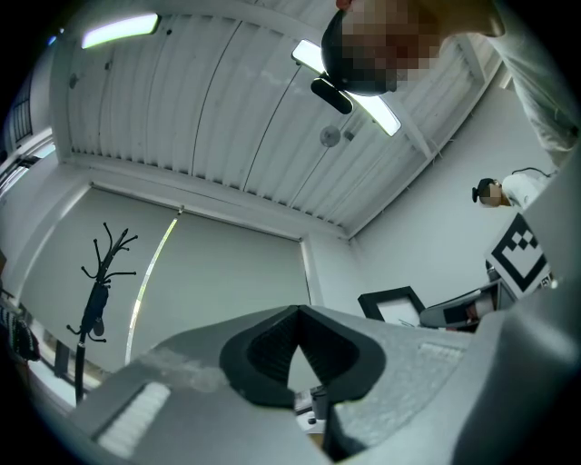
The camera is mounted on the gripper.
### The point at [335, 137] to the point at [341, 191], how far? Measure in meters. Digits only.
0.96

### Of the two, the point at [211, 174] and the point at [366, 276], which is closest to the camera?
point at [211, 174]

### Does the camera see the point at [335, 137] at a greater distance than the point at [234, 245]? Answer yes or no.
No

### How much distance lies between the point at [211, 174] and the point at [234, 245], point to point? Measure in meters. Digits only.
0.97

